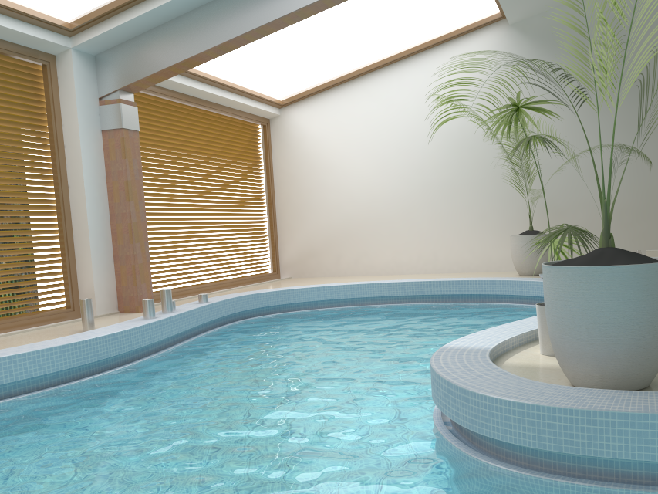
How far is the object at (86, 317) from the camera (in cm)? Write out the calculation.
Edge pixels: (86, 298), (88, 330)
Actual span ~ 32.4 cm
Apparent span = sqrt((88 - 86)**2 + (330 - 298)**2) = 32 px
Focal length ~ 680 px
Distance from the camera = focal length * actual span / apparent span = 680 * 32.4 / 32 = 688.5 cm
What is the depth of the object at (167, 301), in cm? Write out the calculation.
Edge pixels: (166, 288), (168, 312)
Actual span ~ 26.0 cm
Apparent span = sqrt((168 - 166)**2 + (312 - 288)**2) = 24 px
Distance from the camera = focal length * actual span / apparent span = 680 * 26.0 / 24 = 736.7 cm
